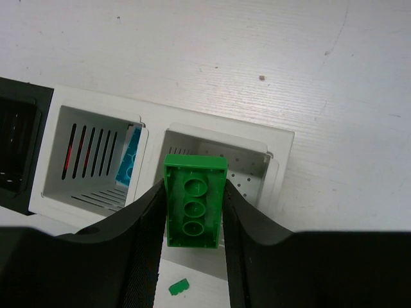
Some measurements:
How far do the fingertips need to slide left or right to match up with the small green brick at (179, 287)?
left by 26 millimetres
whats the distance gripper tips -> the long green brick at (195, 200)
17 millimetres
